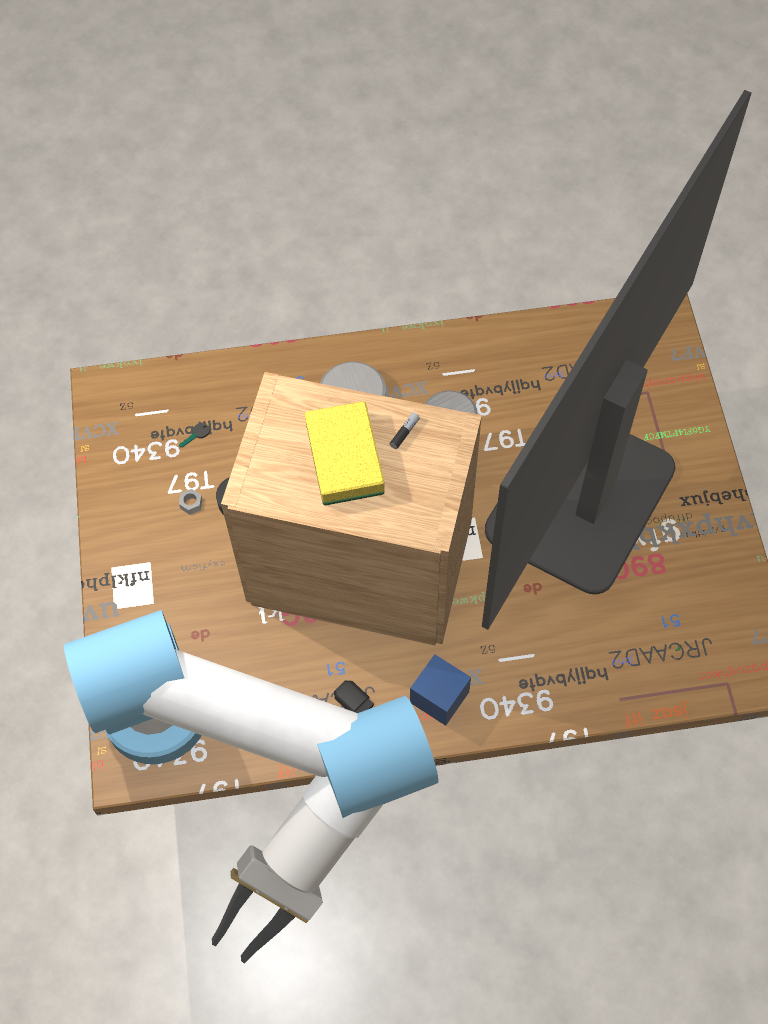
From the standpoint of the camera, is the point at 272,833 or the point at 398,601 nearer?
the point at 398,601

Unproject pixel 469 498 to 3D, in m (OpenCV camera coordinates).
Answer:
(0.096, -0.015, 1.558)

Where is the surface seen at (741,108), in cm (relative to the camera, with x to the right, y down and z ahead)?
(35.8, -40.4, 138.8)

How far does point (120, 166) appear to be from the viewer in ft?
8.974

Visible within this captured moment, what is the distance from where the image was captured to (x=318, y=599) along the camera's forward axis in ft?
5.188

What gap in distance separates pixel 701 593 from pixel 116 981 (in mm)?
1047

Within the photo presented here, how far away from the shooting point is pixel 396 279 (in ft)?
8.536

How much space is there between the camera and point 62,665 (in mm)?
2260

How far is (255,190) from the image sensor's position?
2.703 meters

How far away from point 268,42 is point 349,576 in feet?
5.719

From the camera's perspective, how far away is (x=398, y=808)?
214.5 centimetres

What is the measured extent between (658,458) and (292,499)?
1.730 ft

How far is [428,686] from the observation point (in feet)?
5.073

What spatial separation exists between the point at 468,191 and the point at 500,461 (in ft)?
3.657

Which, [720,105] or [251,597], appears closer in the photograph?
[251,597]

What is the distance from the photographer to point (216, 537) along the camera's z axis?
5.542ft

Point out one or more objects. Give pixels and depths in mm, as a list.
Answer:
- block (440, 689): 1545 mm
- battery (404, 430): 1450 mm

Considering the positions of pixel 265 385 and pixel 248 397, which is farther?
pixel 248 397
